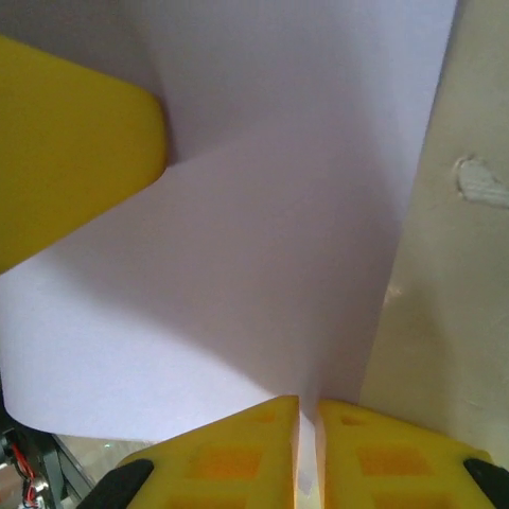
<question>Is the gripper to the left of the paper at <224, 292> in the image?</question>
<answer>no</answer>
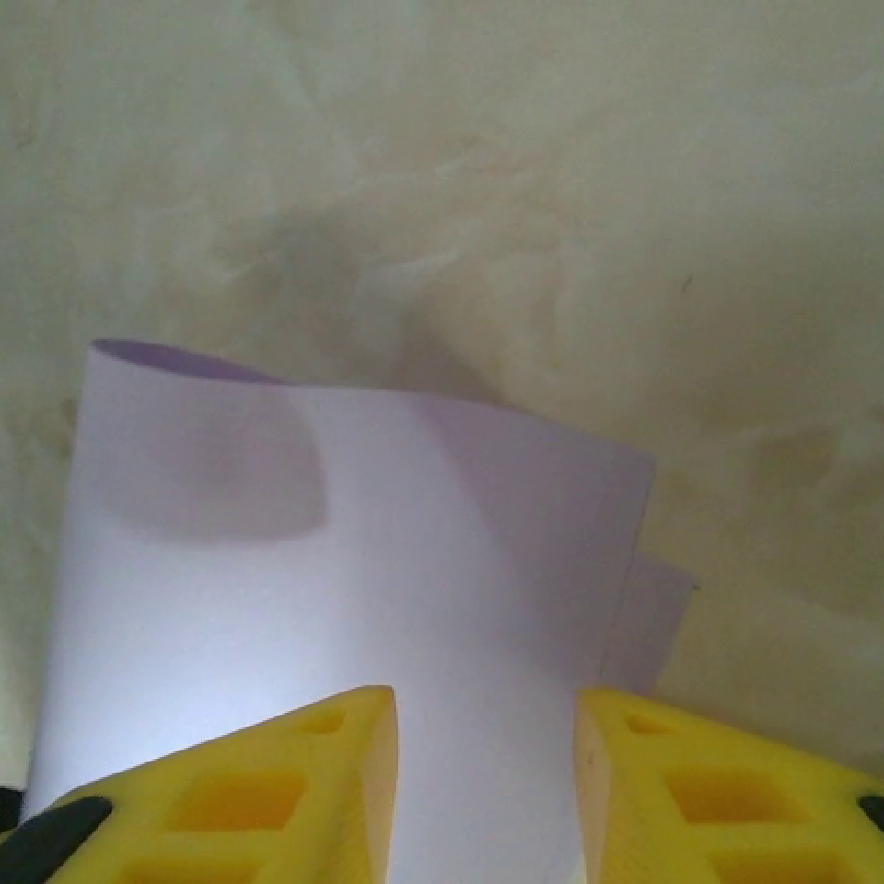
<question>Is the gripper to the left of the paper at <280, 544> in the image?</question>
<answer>no</answer>
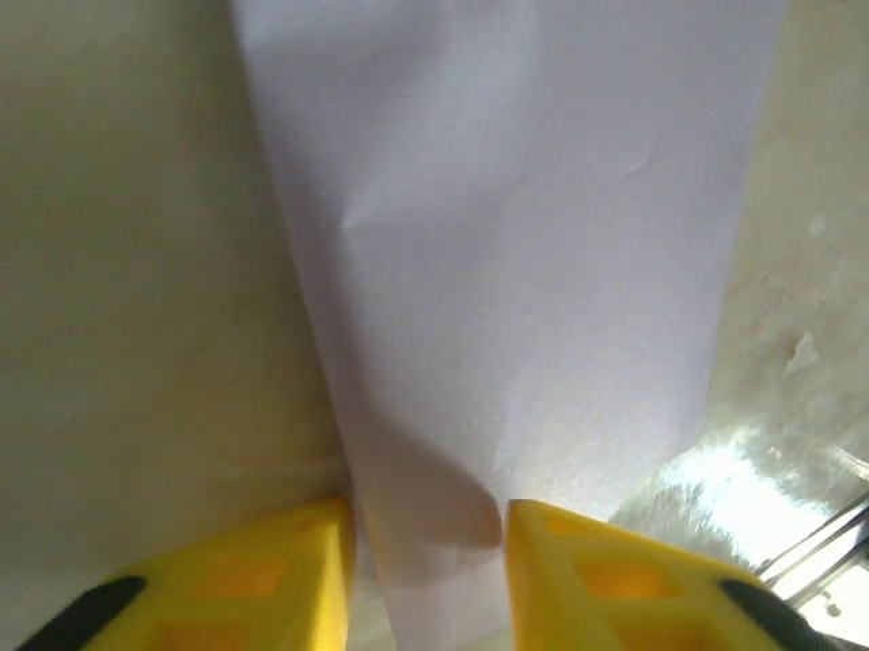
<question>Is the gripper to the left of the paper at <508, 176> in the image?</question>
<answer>yes</answer>
